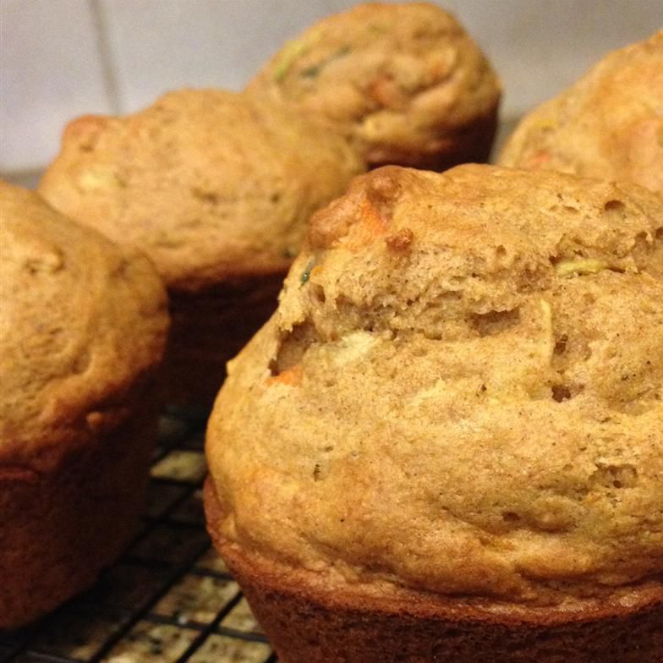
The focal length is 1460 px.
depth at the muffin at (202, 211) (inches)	11.8
